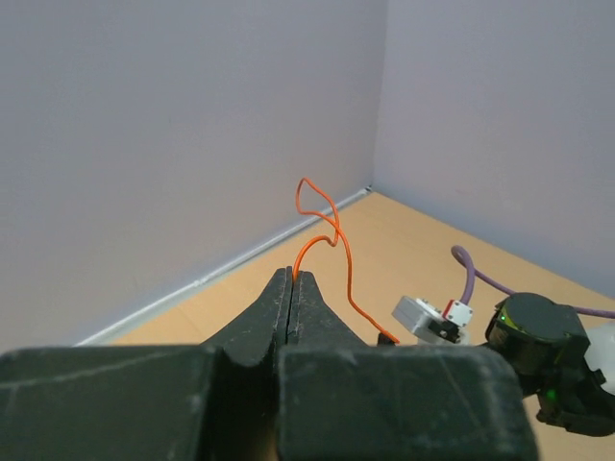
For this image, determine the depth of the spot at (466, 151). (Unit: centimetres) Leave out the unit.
81.4

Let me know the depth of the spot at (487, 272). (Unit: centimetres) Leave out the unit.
76.9

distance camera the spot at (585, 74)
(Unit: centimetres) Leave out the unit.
61.0

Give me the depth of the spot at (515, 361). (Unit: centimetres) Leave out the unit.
34.1

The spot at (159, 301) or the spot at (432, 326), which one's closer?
spot at (432, 326)

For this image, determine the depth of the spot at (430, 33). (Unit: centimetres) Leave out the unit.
76.0

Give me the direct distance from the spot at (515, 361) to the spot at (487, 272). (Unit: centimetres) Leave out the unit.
46.4

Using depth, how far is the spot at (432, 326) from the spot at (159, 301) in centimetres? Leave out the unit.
55.9

